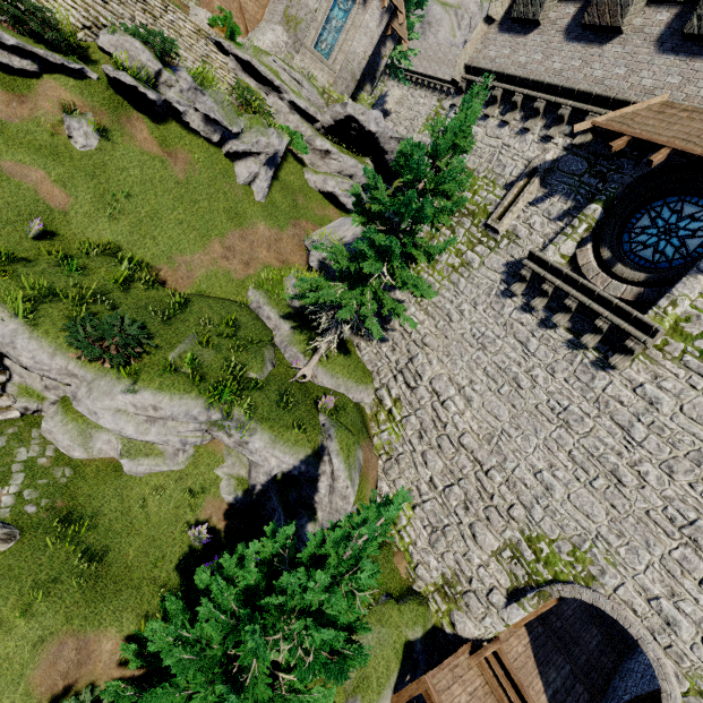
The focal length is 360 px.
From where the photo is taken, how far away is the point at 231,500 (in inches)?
423

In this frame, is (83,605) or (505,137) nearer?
(83,605)

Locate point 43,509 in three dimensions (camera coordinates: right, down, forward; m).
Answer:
(-7.50, 3.87, 8.77)

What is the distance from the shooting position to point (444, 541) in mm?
11928

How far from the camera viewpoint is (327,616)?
17.0 feet

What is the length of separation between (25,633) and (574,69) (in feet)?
65.9

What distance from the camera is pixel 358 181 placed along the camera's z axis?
23.5m

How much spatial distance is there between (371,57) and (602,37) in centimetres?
2144

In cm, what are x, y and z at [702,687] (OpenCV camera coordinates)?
(751, 720, 775)

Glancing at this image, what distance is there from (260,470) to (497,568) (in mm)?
7842

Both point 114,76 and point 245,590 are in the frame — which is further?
point 114,76

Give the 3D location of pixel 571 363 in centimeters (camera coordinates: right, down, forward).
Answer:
(634, 36, 1049)

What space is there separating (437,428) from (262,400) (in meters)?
6.14

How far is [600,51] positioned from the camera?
1079 centimetres

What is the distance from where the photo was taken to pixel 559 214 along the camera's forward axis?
11.3m

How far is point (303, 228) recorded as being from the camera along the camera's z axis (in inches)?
805

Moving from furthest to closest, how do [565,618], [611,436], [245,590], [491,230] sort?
[565,618], [491,230], [611,436], [245,590]

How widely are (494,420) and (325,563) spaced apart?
8065mm

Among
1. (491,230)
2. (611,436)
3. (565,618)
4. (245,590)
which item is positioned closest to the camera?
(245,590)

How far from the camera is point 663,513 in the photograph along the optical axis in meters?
8.59

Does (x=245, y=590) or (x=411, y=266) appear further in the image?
(x=411, y=266)

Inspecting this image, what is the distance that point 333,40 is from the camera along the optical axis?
75.8 feet

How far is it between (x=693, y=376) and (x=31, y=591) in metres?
15.5
